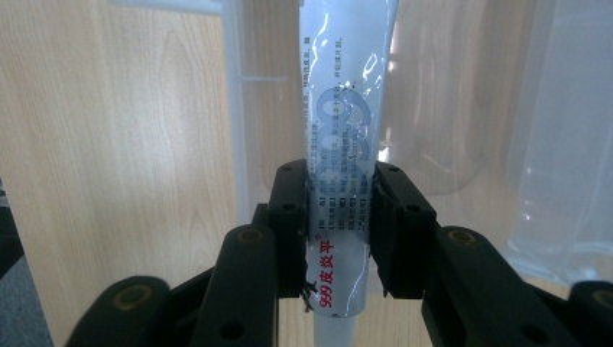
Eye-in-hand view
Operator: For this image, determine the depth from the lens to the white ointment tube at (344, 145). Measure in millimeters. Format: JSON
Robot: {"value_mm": 86}
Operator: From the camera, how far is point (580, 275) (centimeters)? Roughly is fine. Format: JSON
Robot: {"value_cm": 30}
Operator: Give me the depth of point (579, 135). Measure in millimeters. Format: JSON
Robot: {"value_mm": 258}
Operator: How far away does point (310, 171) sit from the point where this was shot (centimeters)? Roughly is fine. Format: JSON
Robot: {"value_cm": 9}
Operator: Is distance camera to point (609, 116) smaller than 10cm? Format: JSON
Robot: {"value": false}
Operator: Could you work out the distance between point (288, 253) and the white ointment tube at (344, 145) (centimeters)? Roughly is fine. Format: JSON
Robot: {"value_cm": 3}
